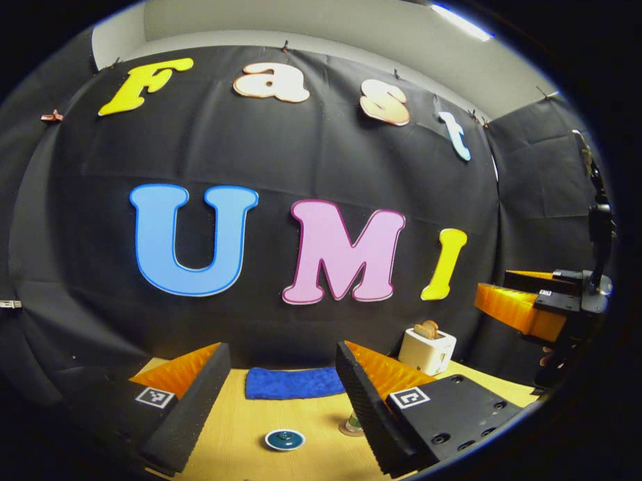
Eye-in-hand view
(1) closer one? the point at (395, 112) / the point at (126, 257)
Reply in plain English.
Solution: Of the point at (395, 112) and the point at (126, 257), the camera is closer to the point at (126, 257).
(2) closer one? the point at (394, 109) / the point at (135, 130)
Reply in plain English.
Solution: Of the point at (394, 109) and the point at (135, 130), the camera is closer to the point at (135, 130).
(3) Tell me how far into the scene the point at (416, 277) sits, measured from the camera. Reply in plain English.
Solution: The point at (416, 277) lies at roughly 26.1 in from the camera.
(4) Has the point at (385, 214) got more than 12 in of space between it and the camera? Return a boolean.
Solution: True
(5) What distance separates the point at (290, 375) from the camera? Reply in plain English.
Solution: Seen from the camera, the point at (290, 375) lies at a depth of 22.8 in.
